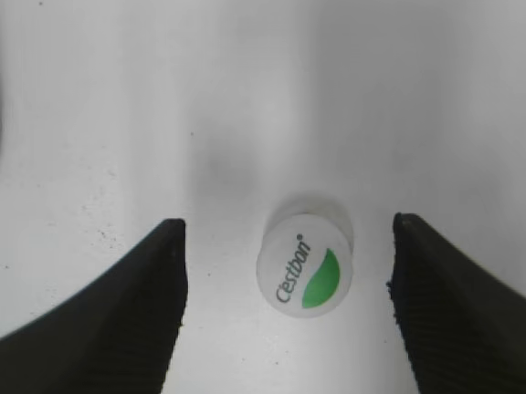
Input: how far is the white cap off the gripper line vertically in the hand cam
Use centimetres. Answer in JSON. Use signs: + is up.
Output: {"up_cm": -1.3}
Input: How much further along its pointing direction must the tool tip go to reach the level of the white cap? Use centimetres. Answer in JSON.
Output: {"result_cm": 0.8}
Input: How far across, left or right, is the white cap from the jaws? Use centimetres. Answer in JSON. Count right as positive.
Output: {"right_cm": 0.5}
